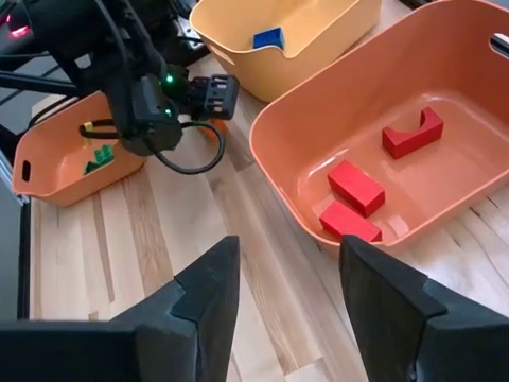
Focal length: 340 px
Prompt: From the camera's own point of view, is the red block at (401, 142) toward its left or right?
A. left
B. right
Response: B

Prompt: If the left half of the photo were blacked out, could you still see the red block at (401, 142)?
A. no
B. yes
Response: B

